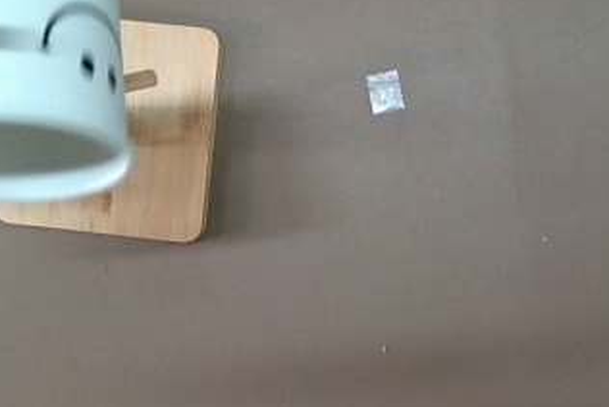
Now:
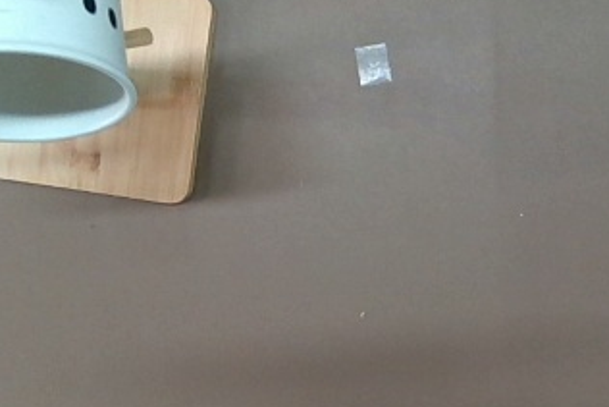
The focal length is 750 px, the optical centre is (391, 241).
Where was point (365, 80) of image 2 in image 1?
[377, 108]
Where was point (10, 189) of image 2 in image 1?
[22, 234]
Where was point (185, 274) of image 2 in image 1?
[202, 314]
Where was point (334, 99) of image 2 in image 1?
[347, 129]
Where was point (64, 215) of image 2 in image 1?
[77, 257]
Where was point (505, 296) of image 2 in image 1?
[531, 324]
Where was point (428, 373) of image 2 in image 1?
[454, 406]
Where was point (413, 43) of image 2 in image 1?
[425, 68]
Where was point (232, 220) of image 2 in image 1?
[247, 257]
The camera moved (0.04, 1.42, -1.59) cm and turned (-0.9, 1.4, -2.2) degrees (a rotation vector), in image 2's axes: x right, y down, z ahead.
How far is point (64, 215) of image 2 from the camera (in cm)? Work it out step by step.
Same point in image 1: (77, 257)
Lens distortion: small
Corrected for the turn = (77, 257) rotated by (0.9, -1.4, 2.2) degrees = (55, 233)
Shift in y = 233 − 215 = 18 px
Pixels from centre = 233 − 241 = -8 px
Depth = (focal length × move down − pixels from centre × move ahead) ÷ shift = (750 × 1.42 − (-8) × (-1.59)) ÷ 18 = (1065 − 12.72) ÷ 18 = 1052.28 ÷ 18 = 58.5 cm
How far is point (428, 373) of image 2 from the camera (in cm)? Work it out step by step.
Same point in image 1: (454, 406)
Lens distortion: small
Corrected for the turn = (454, 406) rotated by (0.9, -1.4, 2.2) degrees = (429, 395)
Shift in y = 395 − 373 = 22 px
Pixels from centre = 395 − 241 = 154 px
Depth = (focal length × move down − pixels from centre × move ahead) ÷ shift = (750 × 1.42 − 154 × (-1.59)) ÷ 22 = (1065 − (-244.86)) ÷ 22 = 1309.86 ÷ 22 = 59.5 cm
